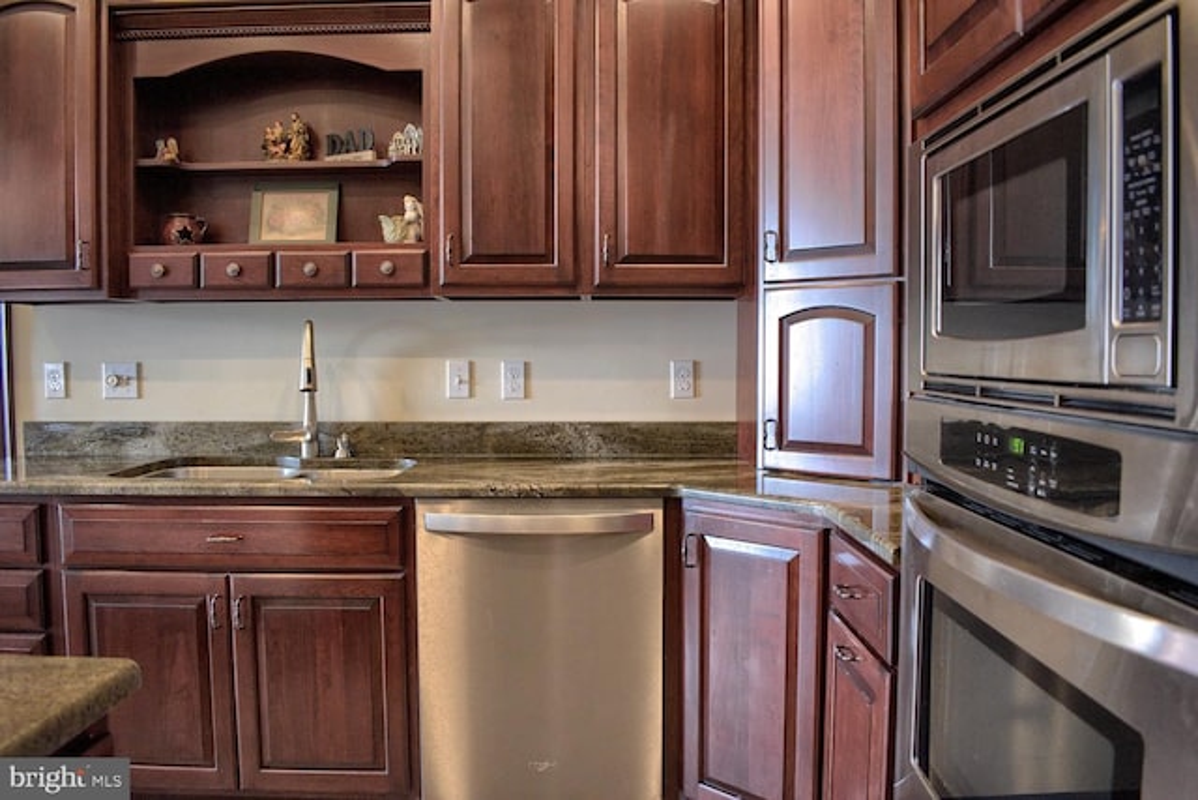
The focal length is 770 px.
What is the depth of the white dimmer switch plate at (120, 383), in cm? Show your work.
Edge pixels: (101, 380), (139, 380)
Actual size: about 12.2 cm
Size in the image = 139 - 101 = 38 px
Depth = focal length * actual size / size in the image = 770 * 12.2 / 38 = 247.2 cm
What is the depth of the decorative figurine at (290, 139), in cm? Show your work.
Edge pixels: (261, 145), (313, 144)
Actual size: about 15.6 cm
Size in the image = sqrt((313 - 261)^2 + (145 - 144)^2) = 52 px
Depth = focal length * actual size / size in the image = 770 * 15.6 / 52 = 231.0 cm
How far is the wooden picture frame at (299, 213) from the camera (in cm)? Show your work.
Edge pixels: (250, 214), (338, 213)
Actual size: about 27.2 cm
Size in the image = sqrt((338 - 250)^2 + (214 - 213)^2) = 88 px
Depth = focal length * actual size / size in the image = 770 * 27.2 / 88 = 238.0 cm
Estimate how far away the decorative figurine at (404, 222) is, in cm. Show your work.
Edge pixels: (405, 195), (405, 243)
Actual size: about 14.1 cm
Size in the image = 243 - 195 = 48 px
Depth = focal length * actual size / size in the image = 770 * 14.1 / 48 = 226.2 cm
